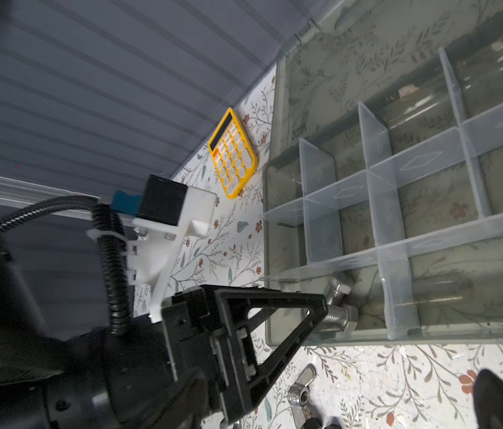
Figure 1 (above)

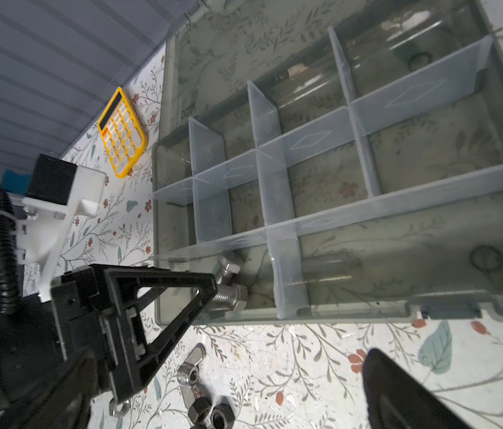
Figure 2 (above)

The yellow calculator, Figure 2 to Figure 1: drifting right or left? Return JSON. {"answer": "right"}
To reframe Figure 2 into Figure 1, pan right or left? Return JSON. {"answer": "left"}
